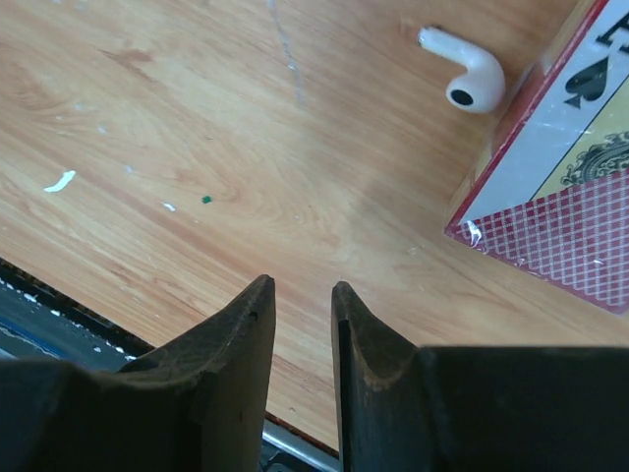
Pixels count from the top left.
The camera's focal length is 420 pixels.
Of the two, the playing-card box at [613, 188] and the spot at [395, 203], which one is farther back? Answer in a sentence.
My answer is the spot at [395, 203].
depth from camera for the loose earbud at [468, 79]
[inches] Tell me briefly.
Around 5 inches.
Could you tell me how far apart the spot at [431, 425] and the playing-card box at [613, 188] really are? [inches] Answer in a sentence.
The distance is about 5 inches.
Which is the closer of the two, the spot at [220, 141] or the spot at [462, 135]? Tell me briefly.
the spot at [462, 135]
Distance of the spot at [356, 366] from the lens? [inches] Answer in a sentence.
The camera is 3 inches from the spot at [356, 366].
